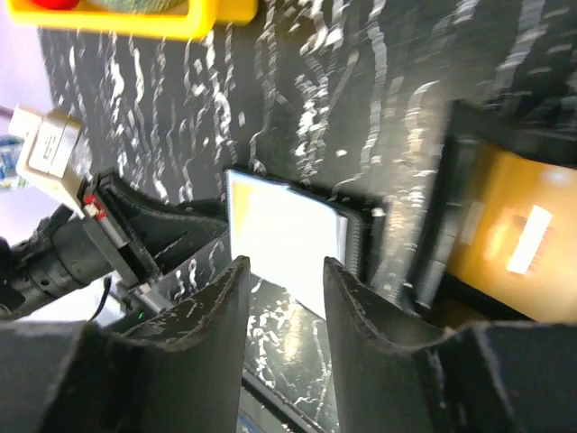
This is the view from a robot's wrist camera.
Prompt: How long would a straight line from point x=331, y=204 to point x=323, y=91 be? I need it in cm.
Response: 7.9 centimetres.

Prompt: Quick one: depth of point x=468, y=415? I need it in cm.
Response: 3.7 centimetres.

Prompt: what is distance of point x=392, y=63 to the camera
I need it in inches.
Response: 8.1 inches.

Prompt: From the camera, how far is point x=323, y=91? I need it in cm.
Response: 24.1 centimetres.

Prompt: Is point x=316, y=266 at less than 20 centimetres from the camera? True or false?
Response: False.

